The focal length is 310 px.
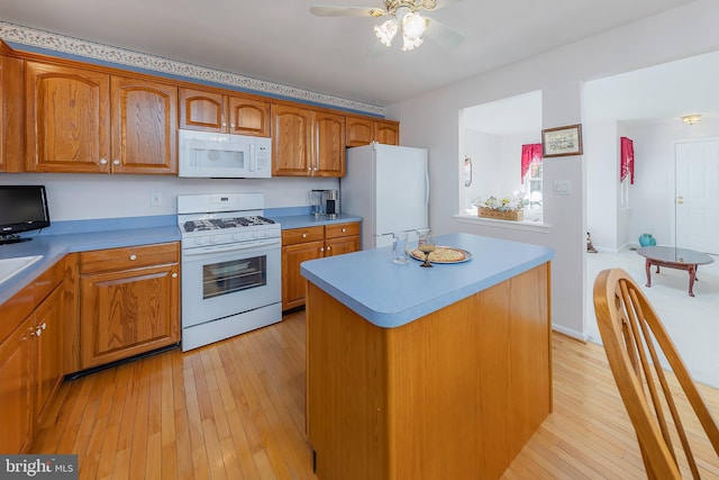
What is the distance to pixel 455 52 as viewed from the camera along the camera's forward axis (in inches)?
102

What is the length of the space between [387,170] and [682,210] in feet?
19.3

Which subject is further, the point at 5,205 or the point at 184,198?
the point at 184,198

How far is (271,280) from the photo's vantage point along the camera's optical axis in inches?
112

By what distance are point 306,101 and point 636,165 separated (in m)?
6.38

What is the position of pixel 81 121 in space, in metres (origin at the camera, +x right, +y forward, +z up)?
(-1.93, 2.16, 0.82)

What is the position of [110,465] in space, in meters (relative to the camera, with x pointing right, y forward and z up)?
(-1.14, 1.43, -1.04)

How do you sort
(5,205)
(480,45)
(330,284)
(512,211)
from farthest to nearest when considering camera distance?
(512,211) → (480,45) → (5,205) → (330,284)

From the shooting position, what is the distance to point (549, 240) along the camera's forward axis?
2.69m

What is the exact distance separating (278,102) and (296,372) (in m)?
2.46

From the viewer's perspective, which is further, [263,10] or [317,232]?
[317,232]

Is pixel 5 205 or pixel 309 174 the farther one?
pixel 309 174

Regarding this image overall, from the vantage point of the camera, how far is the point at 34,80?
1996 mm

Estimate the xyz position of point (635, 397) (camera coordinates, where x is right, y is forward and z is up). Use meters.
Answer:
(0.51, 0.58, -0.29)

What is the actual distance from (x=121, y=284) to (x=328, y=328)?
176cm

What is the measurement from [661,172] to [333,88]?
6254mm

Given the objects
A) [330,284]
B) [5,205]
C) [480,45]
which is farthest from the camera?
[480,45]

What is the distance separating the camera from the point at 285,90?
11.2 feet

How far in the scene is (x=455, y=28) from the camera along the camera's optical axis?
2.24m

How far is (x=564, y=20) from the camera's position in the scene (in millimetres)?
2127

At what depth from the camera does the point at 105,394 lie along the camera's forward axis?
76.2 inches

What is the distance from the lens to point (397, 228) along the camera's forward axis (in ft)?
11.3

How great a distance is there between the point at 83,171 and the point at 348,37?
2151mm
